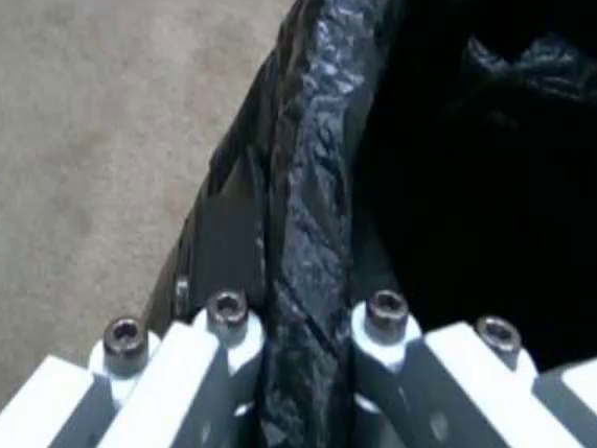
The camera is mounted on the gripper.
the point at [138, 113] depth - 588 mm
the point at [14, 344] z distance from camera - 417 mm
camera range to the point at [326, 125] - 107 mm
